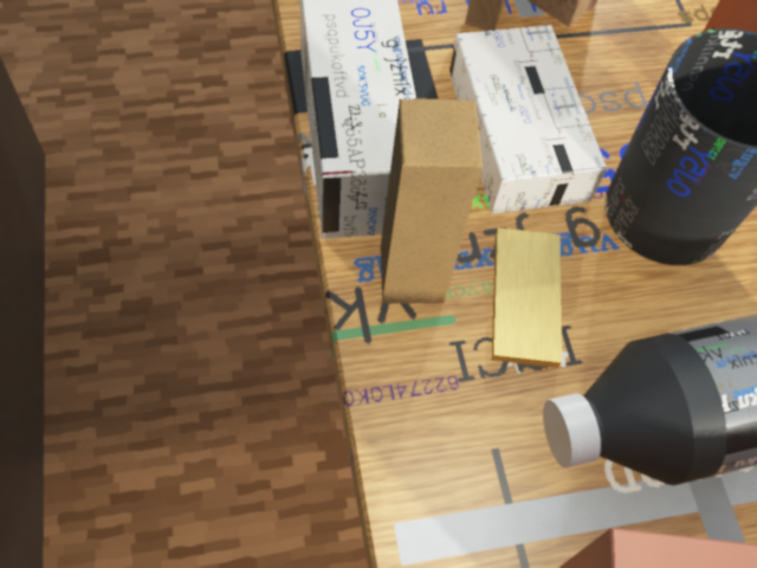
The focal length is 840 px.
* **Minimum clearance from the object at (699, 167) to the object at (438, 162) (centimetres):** 9.5
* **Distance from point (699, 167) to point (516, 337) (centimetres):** 11.6
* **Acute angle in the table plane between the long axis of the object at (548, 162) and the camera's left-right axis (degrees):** 79
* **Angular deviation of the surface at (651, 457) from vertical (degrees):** 20
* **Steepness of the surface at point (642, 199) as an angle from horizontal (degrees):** 89
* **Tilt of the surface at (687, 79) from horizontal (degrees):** 90
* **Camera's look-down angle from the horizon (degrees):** 61
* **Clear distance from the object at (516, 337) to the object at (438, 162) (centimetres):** 2.6
